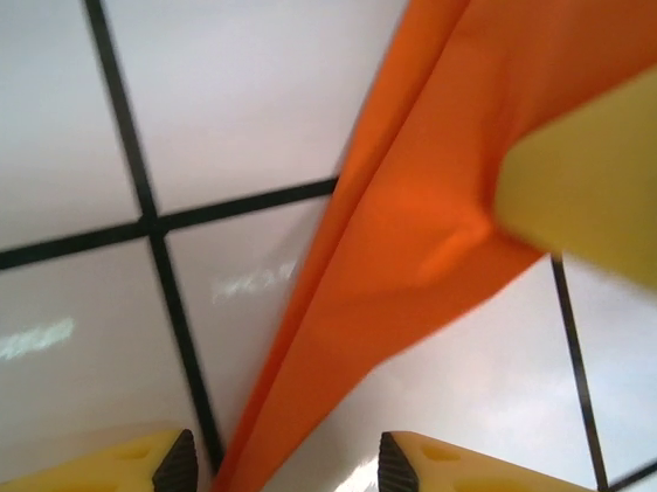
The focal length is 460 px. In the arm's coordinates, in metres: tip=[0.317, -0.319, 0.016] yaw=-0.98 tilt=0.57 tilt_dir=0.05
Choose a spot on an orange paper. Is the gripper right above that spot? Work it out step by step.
Orange paper: pixel (408, 251)
Spot straight below the gripper: (277, 441)
Offset right in the image: about 0.031 m
Offset up in the image: about 0.042 m
Image right, in the arm's axes = (cos(yaw), sin(yaw)) = (cos(-0.98), sin(-0.98)) = (0.557, -0.830)
Image up, in the arm's axes = (-sin(yaw), cos(yaw)) = (0.830, 0.557)
Move = offset right * image right + offset up * image up = 0.031 * (0.557, -0.830) + 0.042 * (0.830, 0.557) = (0.052, -0.002) m
Target = tip + move = (0.317, -0.319) + (0.052, -0.002) = (0.369, -0.321) m
Distance to move = sqrt(0.052^2 + (-0.002)^2) = 0.052 m
Lined up (within 0.02 m)? 0.052 >= 0.02, so no
